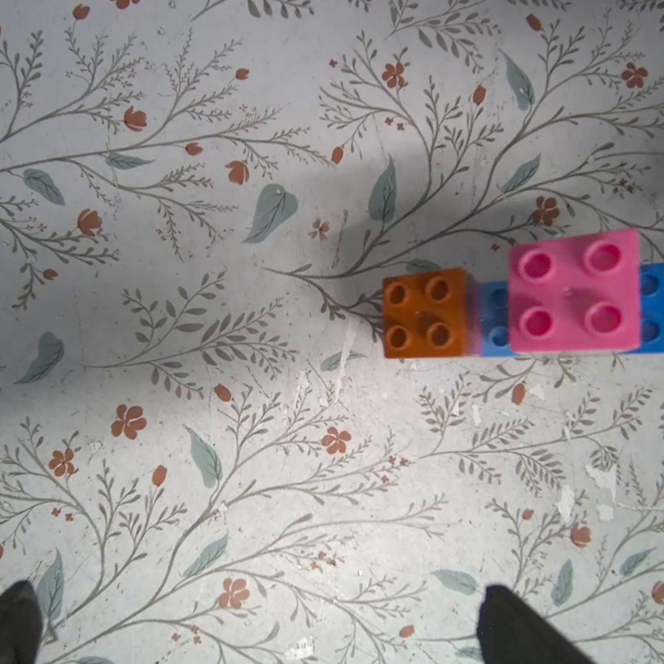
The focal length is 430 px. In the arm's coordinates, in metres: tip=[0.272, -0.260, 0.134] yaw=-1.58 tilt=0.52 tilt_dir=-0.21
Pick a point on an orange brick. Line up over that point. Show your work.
Orange brick: at (425, 311)
Spot straight below the gripper: (245, 484)
Error right in the image ≈ 0.069 m
Error up in the image ≈ 0.075 m
Image right, in the arm's axes = (cos(yaw), sin(yaw)) = (cos(-1.58), sin(-1.58)) = (-0.009, -1.000)
Image up, in the arm's axes = (-sin(yaw), cos(yaw)) = (1.000, -0.009)
Move = error right · image right + error up · image up = 0.069 · (-0.009, -1.000) + 0.075 · (1.000, -0.009) = (0.074, -0.070) m
Target = tip + move = (0.272, -0.260) + (0.074, -0.070) = (0.346, -0.330) m
Length of the move = √(0.074² + (-0.070)²) = 0.102 m
Lined up before moving (within 0.02 m)? 0.102 ≥ 0.02, so no
